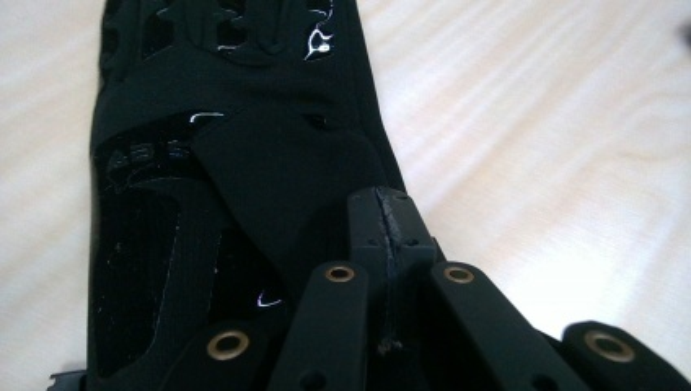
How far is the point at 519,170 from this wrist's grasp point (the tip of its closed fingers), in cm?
6.0

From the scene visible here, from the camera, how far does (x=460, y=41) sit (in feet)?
0.503

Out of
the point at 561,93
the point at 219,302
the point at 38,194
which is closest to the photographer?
the point at 219,302

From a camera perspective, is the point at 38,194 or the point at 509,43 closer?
the point at 38,194

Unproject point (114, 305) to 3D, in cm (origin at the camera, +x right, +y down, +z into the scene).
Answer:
(-5.7, 2.7, 8.6)

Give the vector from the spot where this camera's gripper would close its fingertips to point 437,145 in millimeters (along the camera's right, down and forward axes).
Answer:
(25, -26, 19)

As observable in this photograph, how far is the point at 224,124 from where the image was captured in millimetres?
111

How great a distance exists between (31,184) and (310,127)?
3.75 inches

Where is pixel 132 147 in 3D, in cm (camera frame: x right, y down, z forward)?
(-6.2, -1.4, 10.2)

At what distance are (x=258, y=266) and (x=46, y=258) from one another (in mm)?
72

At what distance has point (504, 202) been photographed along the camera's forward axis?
12.5cm

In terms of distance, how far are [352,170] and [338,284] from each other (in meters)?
0.046

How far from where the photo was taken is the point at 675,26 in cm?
16.6

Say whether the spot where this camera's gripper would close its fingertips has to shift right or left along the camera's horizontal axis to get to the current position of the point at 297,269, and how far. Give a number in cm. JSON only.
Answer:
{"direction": "left", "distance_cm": 2.2}

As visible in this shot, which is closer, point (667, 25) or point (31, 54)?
point (31, 54)

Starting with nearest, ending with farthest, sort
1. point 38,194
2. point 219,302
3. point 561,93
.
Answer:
point 219,302, point 38,194, point 561,93

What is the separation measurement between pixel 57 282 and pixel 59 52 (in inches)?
3.59

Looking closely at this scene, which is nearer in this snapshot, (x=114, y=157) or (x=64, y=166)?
(x=114, y=157)

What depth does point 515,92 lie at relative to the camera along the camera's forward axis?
145 mm

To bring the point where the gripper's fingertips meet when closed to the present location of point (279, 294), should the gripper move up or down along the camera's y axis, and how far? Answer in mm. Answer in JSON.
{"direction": "down", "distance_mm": 18}

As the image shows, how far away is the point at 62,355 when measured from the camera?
9.9cm

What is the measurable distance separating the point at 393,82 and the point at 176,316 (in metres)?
0.112

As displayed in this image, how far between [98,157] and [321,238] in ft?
0.232

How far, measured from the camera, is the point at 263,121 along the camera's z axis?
0.375 ft

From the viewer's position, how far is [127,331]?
84mm

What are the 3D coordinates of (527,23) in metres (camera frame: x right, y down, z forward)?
(0.083, -0.079, 0.161)

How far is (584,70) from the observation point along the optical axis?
0.152 m
